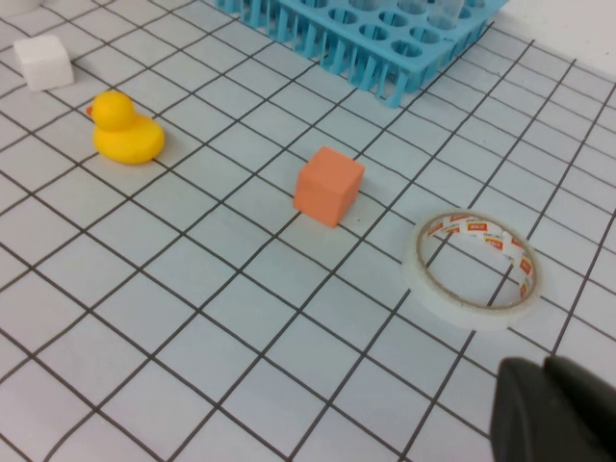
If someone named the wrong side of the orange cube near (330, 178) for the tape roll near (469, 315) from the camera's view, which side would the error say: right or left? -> left
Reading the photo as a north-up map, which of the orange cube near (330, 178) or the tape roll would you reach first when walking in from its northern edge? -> the orange cube
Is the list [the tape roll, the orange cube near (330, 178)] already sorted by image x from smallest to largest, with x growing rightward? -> no
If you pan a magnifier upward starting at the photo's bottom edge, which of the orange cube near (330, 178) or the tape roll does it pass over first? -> the tape roll
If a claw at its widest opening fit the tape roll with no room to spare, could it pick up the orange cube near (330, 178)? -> yes
